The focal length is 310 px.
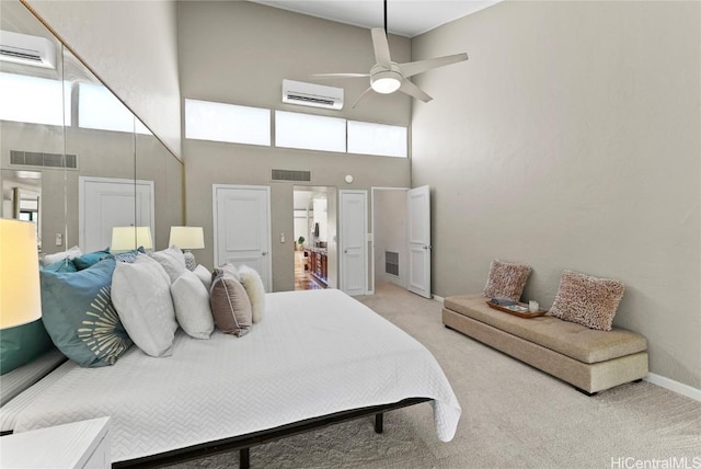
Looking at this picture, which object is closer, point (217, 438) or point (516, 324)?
point (217, 438)

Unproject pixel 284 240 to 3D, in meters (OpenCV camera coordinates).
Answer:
(-1.16, 0.11, 5.41)

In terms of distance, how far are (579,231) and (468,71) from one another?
292 centimetres

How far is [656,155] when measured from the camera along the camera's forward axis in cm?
266

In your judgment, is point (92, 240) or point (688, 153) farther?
point (688, 153)

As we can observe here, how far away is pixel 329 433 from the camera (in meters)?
1.99

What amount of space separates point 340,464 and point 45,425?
136 centimetres

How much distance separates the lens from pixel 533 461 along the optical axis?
1785 millimetres

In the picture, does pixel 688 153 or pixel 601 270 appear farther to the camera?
pixel 601 270

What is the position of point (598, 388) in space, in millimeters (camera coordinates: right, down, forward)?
(1951, 1210, 2436)

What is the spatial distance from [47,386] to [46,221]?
0.71m

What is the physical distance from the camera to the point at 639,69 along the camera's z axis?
2760 mm

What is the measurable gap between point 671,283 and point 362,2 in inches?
209

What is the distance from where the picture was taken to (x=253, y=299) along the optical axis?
2.17 metres

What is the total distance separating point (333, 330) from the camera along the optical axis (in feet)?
6.68

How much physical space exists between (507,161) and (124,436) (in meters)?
4.53

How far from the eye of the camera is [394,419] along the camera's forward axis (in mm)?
2143

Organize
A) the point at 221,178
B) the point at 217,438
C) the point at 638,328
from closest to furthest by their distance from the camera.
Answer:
the point at 217,438 → the point at 638,328 → the point at 221,178

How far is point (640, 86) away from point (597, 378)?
2.55m

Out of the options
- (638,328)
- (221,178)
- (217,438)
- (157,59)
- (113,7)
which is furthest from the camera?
(221,178)

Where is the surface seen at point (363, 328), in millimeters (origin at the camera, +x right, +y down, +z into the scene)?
(84, 627, 2072)

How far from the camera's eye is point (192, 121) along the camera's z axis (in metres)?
4.84

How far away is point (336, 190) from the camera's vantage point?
18.6 feet
